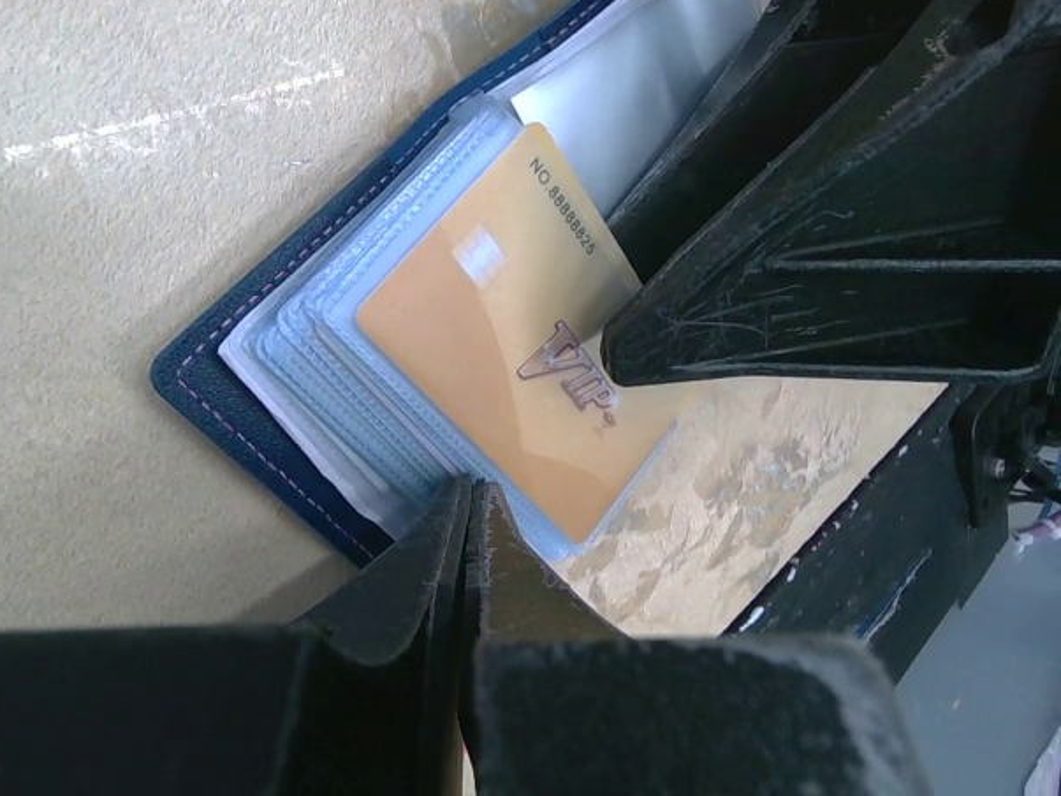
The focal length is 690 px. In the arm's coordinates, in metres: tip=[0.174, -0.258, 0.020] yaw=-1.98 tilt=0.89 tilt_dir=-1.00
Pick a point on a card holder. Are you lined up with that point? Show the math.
Card holder: pixel (190, 377)
Going straight down, the gripper lands at: (443, 479)
Gap right in the image: about -0.054 m
Gap up in the image: about 0.028 m
Image right, in the arm's axes = (cos(yaw), sin(yaw)) = (cos(-1.98), sin(-1.98)) = (-0.398, -0.917)
Image up, in the arm's axes = (-sin(yaw), cos(yaw)) = (0.917, -0.398)
Move = gap right * image right + gap up * image up = -0.054 * (-0.398, -0.917) + 0.028 * (0.917, -0.398) = (0.047, 0.038) m
New position = tip + move = (0.174, -0.258) + (0.047, 0.038) = (0.221, -0.220) m
Length of the move = sqrt(0.047^2 + 0.038^2) = 0.060 m
Lined up (within 0.02 m)? 0.060 >= 0.02, so no
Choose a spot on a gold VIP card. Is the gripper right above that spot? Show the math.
Gold VIP card: pixel (491, 316)
Going straight down, the gripper lands at: (443, 479)
Gap right in the image: about 0.000 m
Gap up in the image: about 0.038 m
Image right, in the arm's axes = (cos(yaw), sin(yaw)) = (cos(-1.98), sin(-1.98)) = (-0.398, -0.917)
Image up, in the arm's axes = (-sin(yaw), cos(yaw)) = (0.917, -0.398)
Move = gap right * image right + gap up * image up = 0.000 * (-0.398, -0.917) + 0.038 * (0.917, -0.398) = (0.035, -0.015) m
New position = tip + move = (0.174, -0.258) + (0.035, -0.015) = (0.209, -0.273) m
Length of the move = sqrt(0.035^2 + (-0.015)^2) = 0.038 m
Lined up (within 0.02 m)? 0.038 >= 0.02, so no
